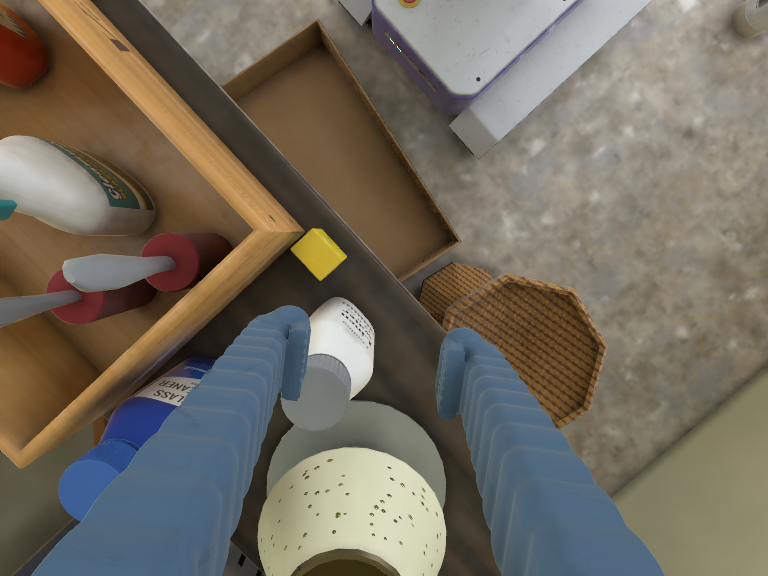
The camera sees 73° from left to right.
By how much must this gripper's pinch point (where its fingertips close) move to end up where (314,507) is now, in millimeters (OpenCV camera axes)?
(-51, 138, 124)

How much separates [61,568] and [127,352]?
361 millimetres

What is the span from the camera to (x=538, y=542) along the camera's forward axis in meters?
0.106

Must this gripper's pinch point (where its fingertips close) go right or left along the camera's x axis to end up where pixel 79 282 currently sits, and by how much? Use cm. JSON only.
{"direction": "left", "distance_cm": 17.2}

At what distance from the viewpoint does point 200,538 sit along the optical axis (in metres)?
0.093

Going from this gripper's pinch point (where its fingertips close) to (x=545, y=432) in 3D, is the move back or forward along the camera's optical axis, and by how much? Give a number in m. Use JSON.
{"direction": "back", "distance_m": 0.137}

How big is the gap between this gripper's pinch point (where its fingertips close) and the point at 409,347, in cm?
28.1

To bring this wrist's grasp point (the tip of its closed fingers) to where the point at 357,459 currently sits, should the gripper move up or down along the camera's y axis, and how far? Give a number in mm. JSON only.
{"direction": "down", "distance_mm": 111}

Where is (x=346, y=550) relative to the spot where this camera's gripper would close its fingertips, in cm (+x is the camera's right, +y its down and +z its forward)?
(-2.2, 15.2, 8.2)

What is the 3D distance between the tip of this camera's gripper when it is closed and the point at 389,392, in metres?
0.294

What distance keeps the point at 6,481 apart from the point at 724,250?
1514 millimetres

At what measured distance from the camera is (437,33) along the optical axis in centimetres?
101.8

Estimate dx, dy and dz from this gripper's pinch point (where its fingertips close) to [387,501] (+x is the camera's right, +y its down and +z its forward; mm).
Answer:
(9, 136, 131)

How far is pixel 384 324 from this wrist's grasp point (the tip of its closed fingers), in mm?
275

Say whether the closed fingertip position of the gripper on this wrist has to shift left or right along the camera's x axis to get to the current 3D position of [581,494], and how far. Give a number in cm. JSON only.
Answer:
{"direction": "right", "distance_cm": 5.3}

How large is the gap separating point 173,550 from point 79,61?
0.595m

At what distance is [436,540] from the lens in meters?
0.456

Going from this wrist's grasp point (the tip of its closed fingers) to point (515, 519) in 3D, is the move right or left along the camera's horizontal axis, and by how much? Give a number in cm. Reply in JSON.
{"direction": "right", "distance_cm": 3.8}

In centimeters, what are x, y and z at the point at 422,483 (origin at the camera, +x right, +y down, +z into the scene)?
(3.5, 17.8, 47.1)

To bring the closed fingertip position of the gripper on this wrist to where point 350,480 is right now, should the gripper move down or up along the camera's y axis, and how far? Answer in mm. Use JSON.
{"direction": "down", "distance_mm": 122}
